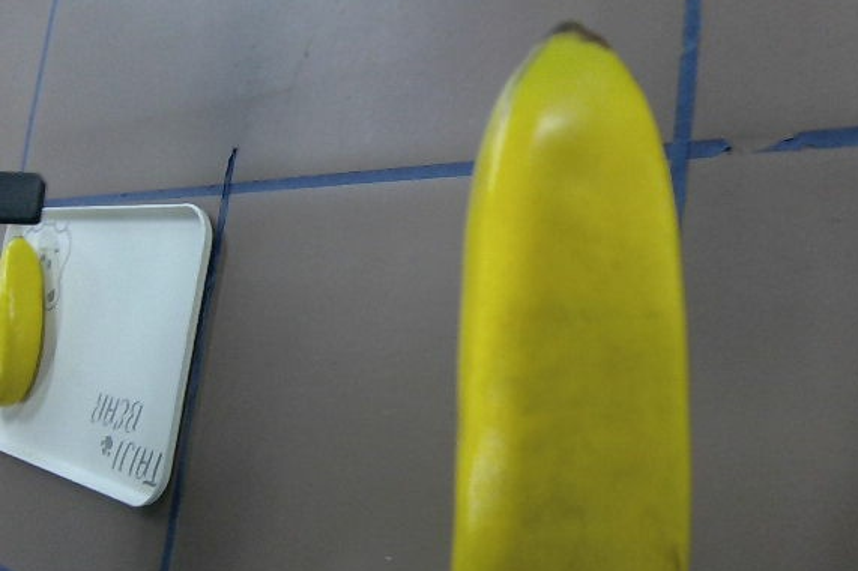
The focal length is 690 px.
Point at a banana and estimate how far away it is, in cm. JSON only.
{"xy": [573, 495], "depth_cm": 11.8}
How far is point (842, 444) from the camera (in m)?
0.323
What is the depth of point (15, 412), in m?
0.748
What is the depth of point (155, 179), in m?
0.671
